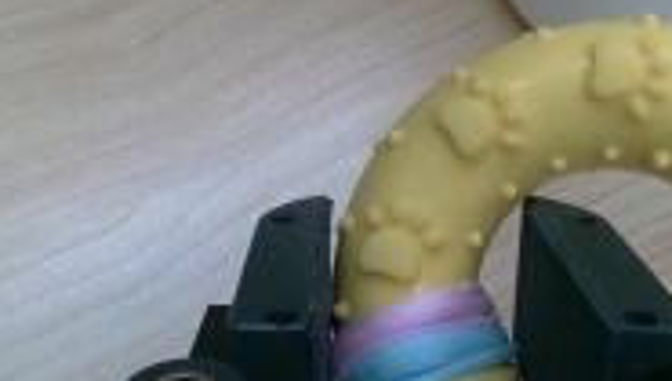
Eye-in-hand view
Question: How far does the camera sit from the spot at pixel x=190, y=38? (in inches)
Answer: 9.3 in

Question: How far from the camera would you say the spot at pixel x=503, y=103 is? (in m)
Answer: 0.086 m

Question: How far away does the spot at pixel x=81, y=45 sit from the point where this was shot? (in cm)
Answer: 23.4 cm

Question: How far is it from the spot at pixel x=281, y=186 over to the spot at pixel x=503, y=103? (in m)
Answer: 0.136 m

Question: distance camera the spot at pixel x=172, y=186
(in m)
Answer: 0.217 m

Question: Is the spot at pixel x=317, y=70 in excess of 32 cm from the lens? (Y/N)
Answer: N

